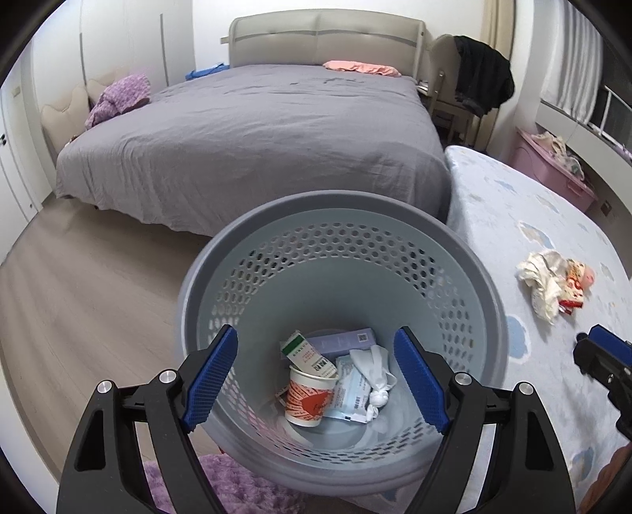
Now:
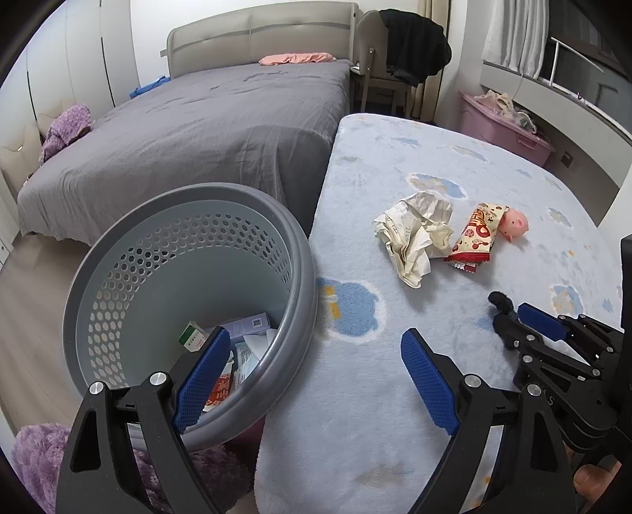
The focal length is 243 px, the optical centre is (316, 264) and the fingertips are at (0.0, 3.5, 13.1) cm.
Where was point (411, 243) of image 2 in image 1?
[549, 290]
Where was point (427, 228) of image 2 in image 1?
[554, 279]
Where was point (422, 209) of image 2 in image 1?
[550, 263]
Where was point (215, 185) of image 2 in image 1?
[381, 198]
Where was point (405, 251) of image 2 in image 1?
[546, 296]
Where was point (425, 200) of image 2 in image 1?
[554, 257]
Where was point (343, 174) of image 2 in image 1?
[478, 213]
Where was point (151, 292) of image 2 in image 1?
[266, 297]
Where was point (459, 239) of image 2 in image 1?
[564, 288]
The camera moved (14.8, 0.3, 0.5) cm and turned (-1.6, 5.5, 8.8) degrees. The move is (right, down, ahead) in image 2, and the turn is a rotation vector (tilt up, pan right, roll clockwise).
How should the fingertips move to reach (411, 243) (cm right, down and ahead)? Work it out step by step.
In image 1: (549, 290)
Lens distortion: too large to triangulate
Depth ~ 17.4 cm
Right of the camera ~ 7.2 cm
Down from the camera ~ -1.6 cm
Offset = (right, down, depth) - fingertips = (7.2, -1.6, 17.4) - (0.0, 3.5, 13.1) = (7.2, -5.1, 4.3) cm
Between the fingers? no
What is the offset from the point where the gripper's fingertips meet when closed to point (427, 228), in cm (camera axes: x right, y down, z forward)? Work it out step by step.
In image 1: (554, 279)
Lens distortion: too large to triangulate
Depth ~ 18.3 cm
Right of the camera ~ 9.1 cm
Down from the camera ~ -2.9 cm
Offset = (right, down, depth) - fingertips = (9.1, -2.9, 18.3) - (0.0, 3.5, 13.1) = (9.1, -6.4, 5.2) cm
Between the fingers? no
